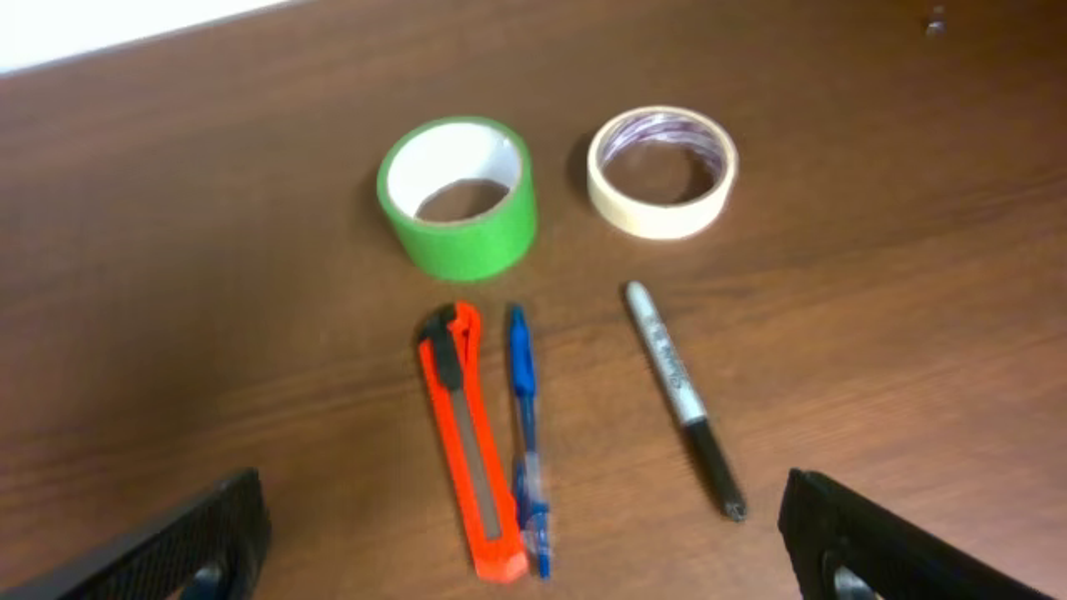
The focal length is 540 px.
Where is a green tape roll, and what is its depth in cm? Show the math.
Pixel: (460, 149)
Edges: (446, 118), (468, 278)
Apparent size = √((468 - 446)² + (278 - 118)²) = 162 px
Real size ≈ 10.0 cm
Distance = focal length · real size / apparent size = 540 · 10.0 / 162 = 33.3 cm
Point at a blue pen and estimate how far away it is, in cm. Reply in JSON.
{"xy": [530, 500], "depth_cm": 26.5}
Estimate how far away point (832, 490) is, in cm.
8.2
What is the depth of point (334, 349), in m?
0.321
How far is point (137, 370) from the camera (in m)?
0.326
